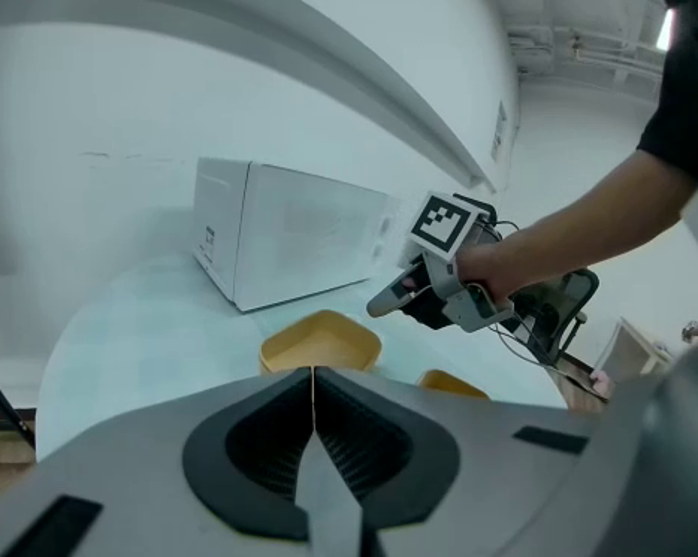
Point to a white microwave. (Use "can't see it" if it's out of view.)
290,232
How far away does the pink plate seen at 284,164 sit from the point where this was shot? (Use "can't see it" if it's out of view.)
can't see it
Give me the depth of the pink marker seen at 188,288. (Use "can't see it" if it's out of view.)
can't see it
